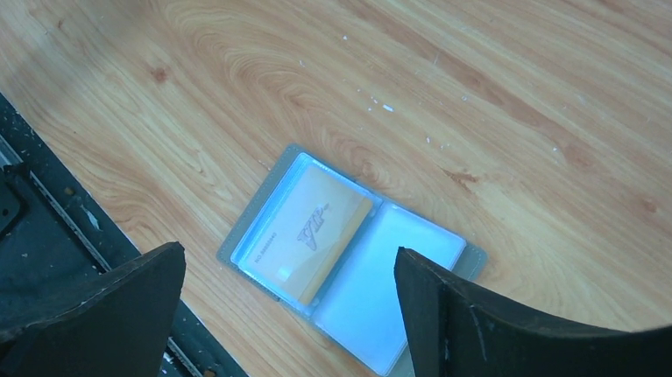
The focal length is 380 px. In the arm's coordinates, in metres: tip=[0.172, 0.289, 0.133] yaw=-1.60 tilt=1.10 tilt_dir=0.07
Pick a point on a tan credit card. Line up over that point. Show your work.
Tan credit card: at (316, 229)
Spot straight below the gripper: (328, 267)
Offset right in the picture ≈ -0.008 m
Offset up in the picture ≈ 0.027 m
Picture right, in the arm's axes = (cos(yaw), sin(yaw)) = (cos(-1.60), sin(-1.60)) = (-0.029, -1.000)
Picture up, in the arm's axes = (-sin(yaw), cos(yaw)) = (1.000, -0.029)
Move = offset right × picture right + offset up × picture up = -0.008 × (-0.029, -1.000) + 0.027 × (1.000, -0.029) = (0.027, 0.007) m
New position = tip + move = (0.172, 0.289) + (0.027, 0.007) = (0.199, 0.296) m
Distance to move = √(0.027² + 0.007²) = 0.028 m
Lined up before moving (within 0.02 m)? 0.028 ≥ 0.02, so no
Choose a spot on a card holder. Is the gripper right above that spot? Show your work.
Card holder: at (366, 287)
Spot straight below the gripper: (328, 267)
Offset right in the picture ≈ 0.025 m
Offset up in the picture ≈ -0.013 m
Picture right, in the arm's axes = (cos(yaw), sin(yaw)) = (cos(-1.60), sin(-1.60)) = (-0.029, -1.000)
Picture up, in the arm's axes = (-sin(yaw), cos(yaw)) = (1.000, -0.029)
Move = offset right × picture right + offset up × picture up = 0.025 × (-0.029, -1.000) + (-0.013) × (1.000, -0.029) = (-0.014, -0.025) m
New position = tip + move = (0.172, 0.289) + (-0.014, -0.025) = (0.158, 0.264) m
Distance to move = √((-0.014)² + (-0.025)²) = 0.029 m
Lined up (within 0.02 m)? 0.029 ≥ 0.02, so no
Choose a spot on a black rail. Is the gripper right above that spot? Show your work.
Black rail: at (67, 217)
Spot straight below the gripper: (328, 267)
Offset right in the picture ≈ -0.229 m
Offset up in the picture ≈ 0.048 m
Picture right, in the arm's axes = (cos(yaw), sin(yaw)) = (cos(-1.60), sin(-1.60)) = (-0.029, -1.000)
Picture up, in the arm's axes = (-sin(yaw), cos(yaw)) = (1.000, -0.029)
Move = offset right × picture right + offset up × picture up = -0.229 × (-0.029, -1.000) + 0.048 × (1.000, -0.029) = (0.055, 0.228) m
New position = tip + move = (0.172, 0.289) + (0.055, 0.228) = (0.227, 0.517) m
Distance to move = √(0.055² + 0.228²) = 0.235 m
Lined up (within 0.02 m)? 0.235 ≥ 0.02, so no
